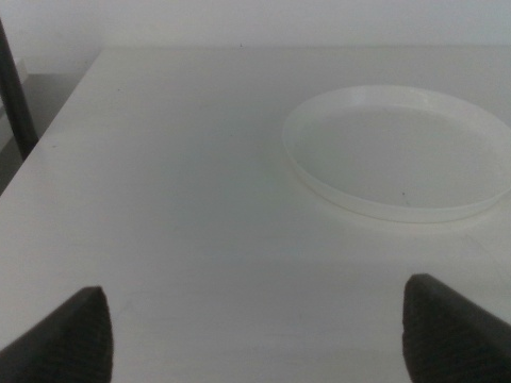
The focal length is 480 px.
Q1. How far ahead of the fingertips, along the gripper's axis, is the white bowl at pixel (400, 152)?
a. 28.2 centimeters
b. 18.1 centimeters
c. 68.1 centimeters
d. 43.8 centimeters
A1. a

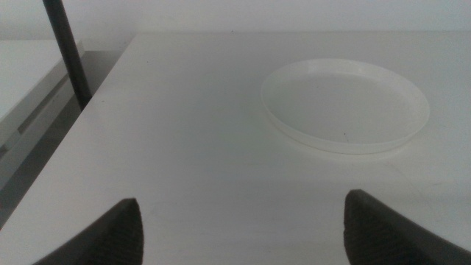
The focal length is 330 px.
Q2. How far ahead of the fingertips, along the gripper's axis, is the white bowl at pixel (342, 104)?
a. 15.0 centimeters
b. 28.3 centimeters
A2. b

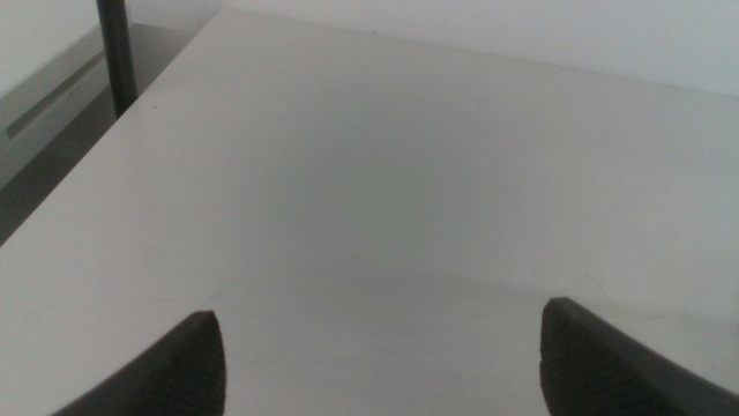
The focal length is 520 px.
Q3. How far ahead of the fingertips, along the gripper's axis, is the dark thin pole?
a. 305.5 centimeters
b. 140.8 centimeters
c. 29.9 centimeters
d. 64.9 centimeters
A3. c

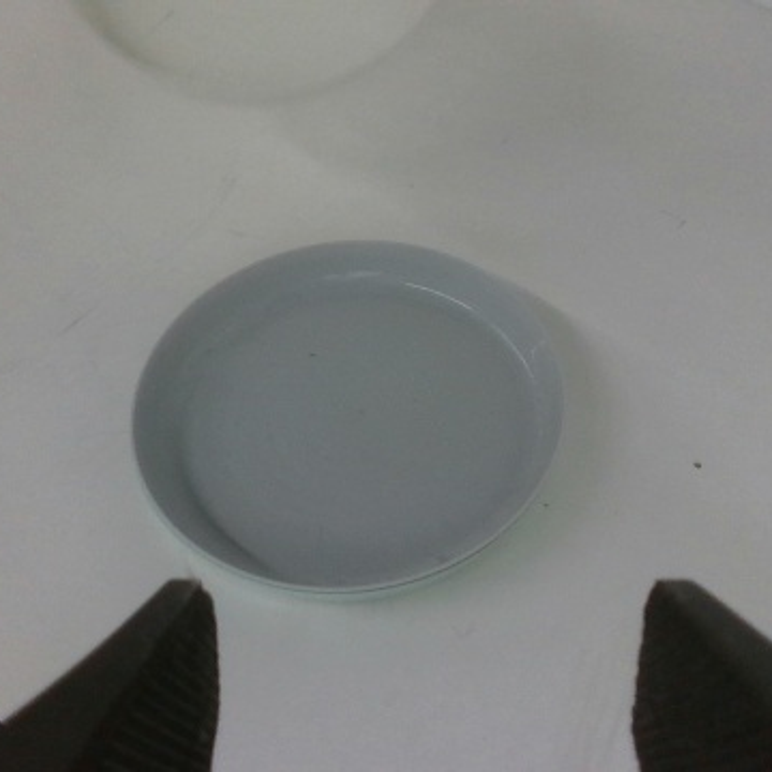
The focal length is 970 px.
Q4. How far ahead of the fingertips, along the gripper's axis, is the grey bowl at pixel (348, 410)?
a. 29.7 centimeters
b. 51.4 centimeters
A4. a

